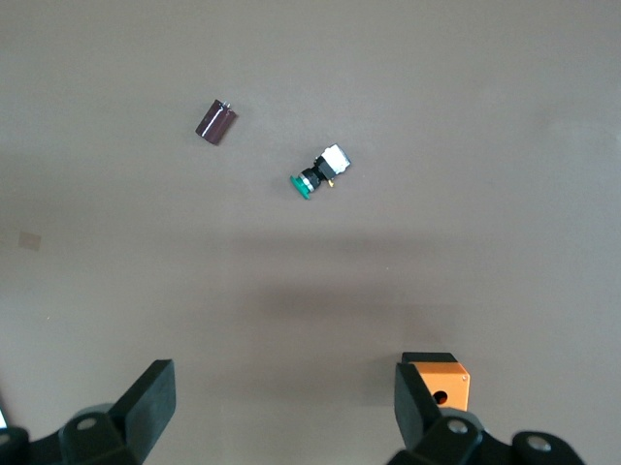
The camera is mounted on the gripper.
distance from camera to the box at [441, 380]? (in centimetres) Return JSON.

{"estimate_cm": 50.2}

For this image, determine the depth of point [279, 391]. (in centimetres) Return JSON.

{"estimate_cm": 56.7}

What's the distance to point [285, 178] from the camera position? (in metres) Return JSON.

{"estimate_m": 0.517}

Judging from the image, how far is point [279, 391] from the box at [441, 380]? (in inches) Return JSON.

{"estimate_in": 9.3}

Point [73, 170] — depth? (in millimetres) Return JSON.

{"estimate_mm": 512}

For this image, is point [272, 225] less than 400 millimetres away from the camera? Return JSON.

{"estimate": false}

